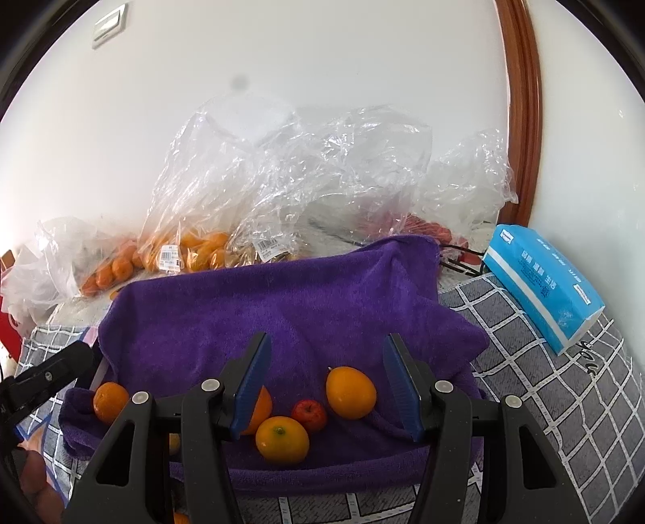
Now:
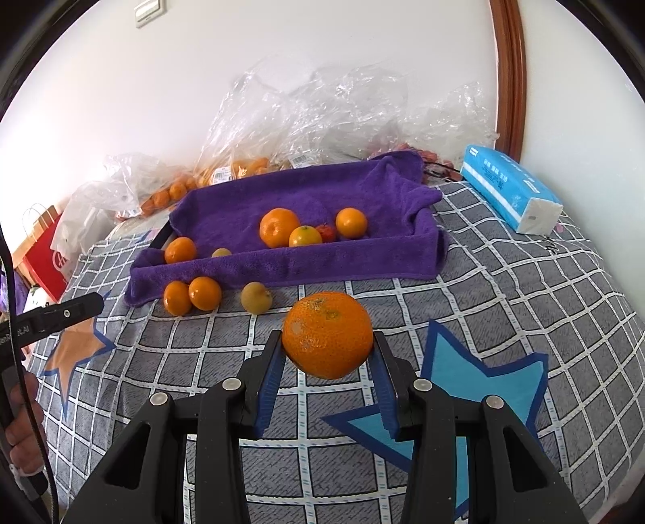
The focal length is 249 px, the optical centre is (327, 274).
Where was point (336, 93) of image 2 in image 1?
[325, 151]
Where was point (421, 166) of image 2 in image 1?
[436, 256]
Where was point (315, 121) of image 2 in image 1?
[289, 188]
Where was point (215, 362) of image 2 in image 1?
out of view
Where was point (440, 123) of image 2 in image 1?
[452, 185]
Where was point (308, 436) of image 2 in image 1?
out of view
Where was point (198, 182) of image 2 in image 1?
[144, 260]
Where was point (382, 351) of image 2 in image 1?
on the gripper
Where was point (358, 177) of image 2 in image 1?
[351, 279]
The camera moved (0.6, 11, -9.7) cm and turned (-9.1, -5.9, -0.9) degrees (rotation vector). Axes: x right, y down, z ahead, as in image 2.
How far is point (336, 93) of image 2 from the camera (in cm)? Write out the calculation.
Match in image 1: (325, 151)
Lens distortion: too large to triangulate
Depth by eye: about 26.5 cm
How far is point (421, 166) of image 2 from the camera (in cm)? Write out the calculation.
Match in image 1: (436, 256)
Lens distortion: too large to triangulate
Depth by eye: about 34.2 cm
